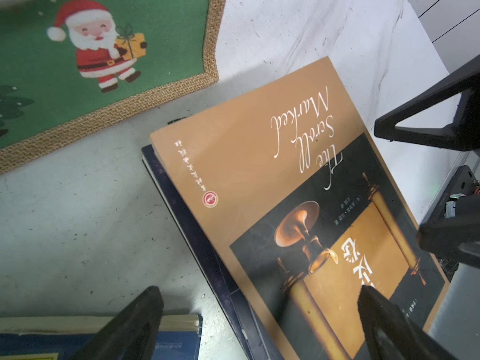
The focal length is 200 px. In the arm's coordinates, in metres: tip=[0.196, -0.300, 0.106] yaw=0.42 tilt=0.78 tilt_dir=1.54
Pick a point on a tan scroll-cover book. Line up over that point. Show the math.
Tan scroll-cover book: pixel (279, 174)
Where the gripper would land: (247, 288)
Offset right in the image: about 0.020 m
Offset up in the image: about 0.059 m
Image right, in the arm's axes = (cos(yaw), sin(yaw)) = (cos(0.42), sin(0.42)) = (0.913, 0.408)
Image up, in the arm's axes = (-sin(yaw), cos(yaw)) = (-0.408, 0.913)
Move = offset right * image right + offset up * image up = 0.020 * (0.913, 0.408) + 0.059 * (-0.408, 0.913) = (-0.006, 0.062) m
Target = tip + move = (0.196, -0.300) + (-0.006, 0.062) = (0.190, -0.238) m
Distance to move = sqrt((-0.006)^2 + 0.062^2) = 0.062 m
Lined up before moving (within 0.02 m)? 0.062 >= 0.02, so no
